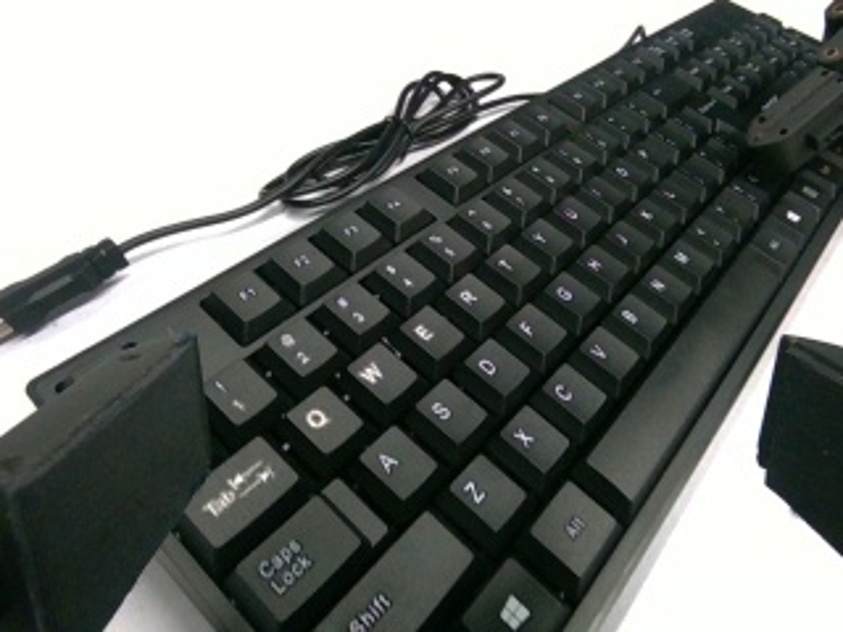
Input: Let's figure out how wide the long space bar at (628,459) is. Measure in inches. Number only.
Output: 0.6
